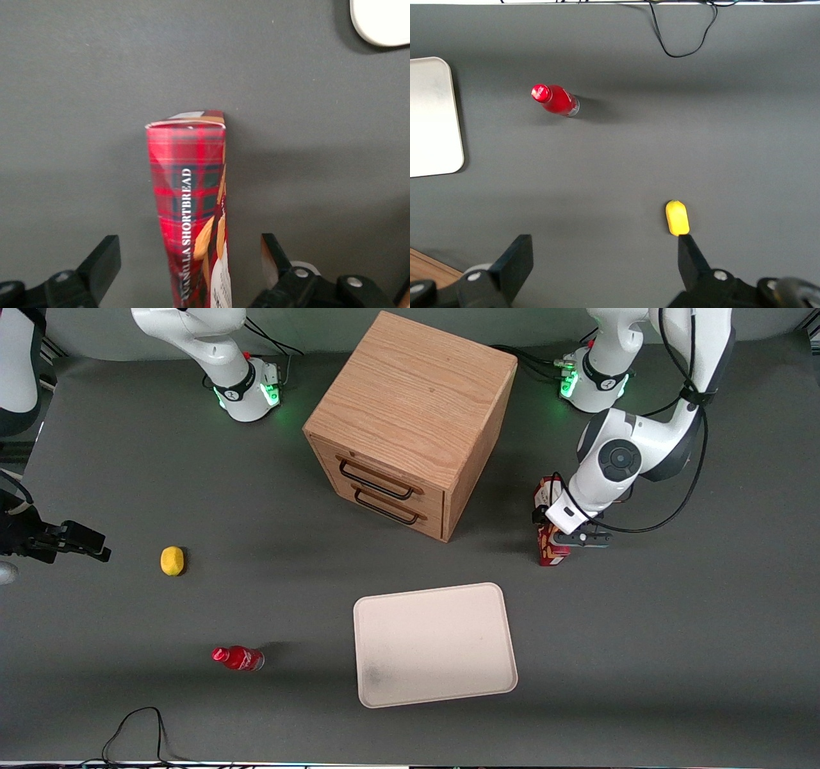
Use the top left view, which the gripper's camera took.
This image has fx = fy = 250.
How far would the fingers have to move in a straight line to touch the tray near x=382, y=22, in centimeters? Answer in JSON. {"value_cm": 22.9}
